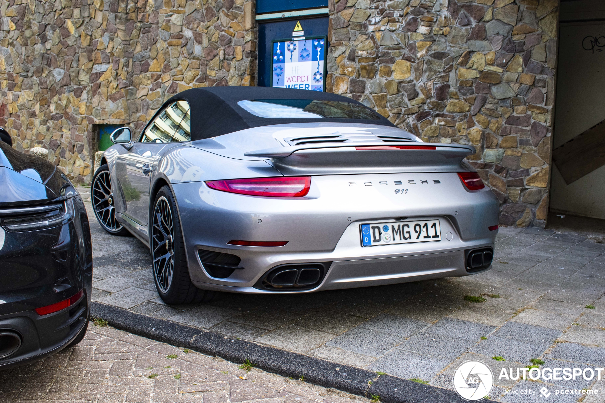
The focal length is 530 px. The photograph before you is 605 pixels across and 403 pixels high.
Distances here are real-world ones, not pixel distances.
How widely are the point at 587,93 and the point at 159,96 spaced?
23.3 feet

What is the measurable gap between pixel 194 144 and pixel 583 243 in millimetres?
4512

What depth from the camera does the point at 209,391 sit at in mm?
2361

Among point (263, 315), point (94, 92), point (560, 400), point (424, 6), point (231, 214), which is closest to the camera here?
point (560, 400)

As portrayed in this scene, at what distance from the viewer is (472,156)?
722 cm

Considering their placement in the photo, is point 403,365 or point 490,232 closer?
point 403,365

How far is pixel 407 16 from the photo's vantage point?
7.37 metres

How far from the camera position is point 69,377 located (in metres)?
2.49

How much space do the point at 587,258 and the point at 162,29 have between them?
792cm

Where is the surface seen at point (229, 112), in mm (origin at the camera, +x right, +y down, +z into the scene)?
(-484, -586, 3516)

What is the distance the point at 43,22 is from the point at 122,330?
10397mm

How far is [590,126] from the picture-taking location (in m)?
7.78

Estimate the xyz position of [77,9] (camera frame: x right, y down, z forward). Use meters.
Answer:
(-4.55, -3.87, 10.77)

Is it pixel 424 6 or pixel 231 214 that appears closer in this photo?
pixel 231 214

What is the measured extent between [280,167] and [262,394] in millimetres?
1108

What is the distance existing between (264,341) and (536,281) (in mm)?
2407

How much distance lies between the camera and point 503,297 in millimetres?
3688

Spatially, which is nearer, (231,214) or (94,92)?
(231,214)

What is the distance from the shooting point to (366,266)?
110 inches

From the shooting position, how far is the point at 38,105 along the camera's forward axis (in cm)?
1166

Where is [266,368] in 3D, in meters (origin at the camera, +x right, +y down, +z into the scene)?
(-0.18, 0.81, 2.58)

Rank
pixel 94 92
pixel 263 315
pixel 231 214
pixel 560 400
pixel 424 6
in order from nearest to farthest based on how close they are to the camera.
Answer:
pixel 560 400 < pixel 231 214 < pixel 263 315 < pixel 424 6 < pixel 94 92

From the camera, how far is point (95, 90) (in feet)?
35.2
